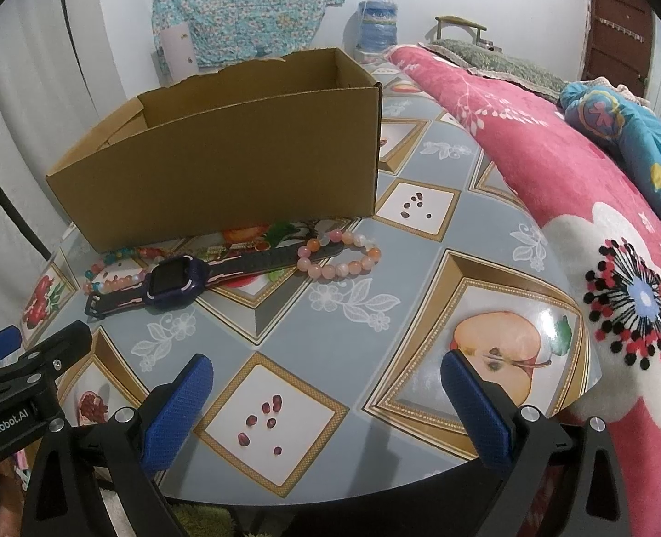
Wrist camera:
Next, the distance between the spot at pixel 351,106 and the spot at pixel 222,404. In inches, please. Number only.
7.9

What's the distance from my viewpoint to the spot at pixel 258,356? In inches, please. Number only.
6.5

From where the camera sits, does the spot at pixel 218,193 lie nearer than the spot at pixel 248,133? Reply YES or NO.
NO

